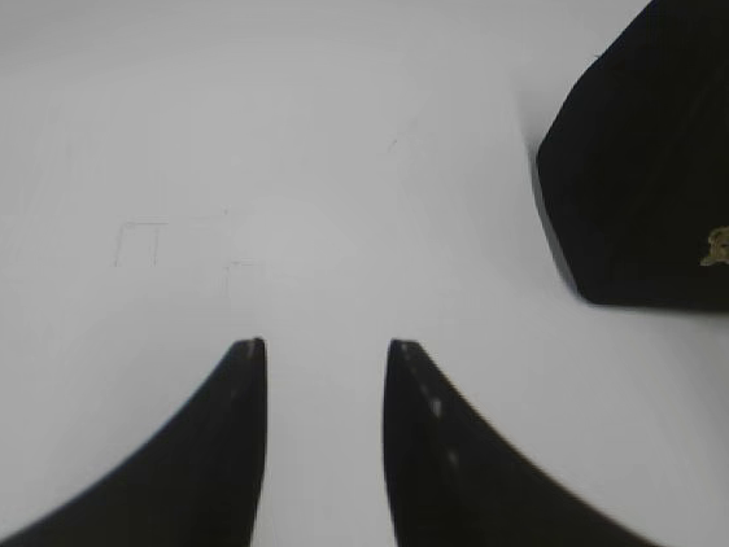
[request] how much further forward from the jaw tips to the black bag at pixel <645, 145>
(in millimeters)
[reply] The black bag at pixel <645, 145>: 222mm.
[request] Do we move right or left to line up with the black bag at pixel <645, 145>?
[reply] Pretty sure it's right.
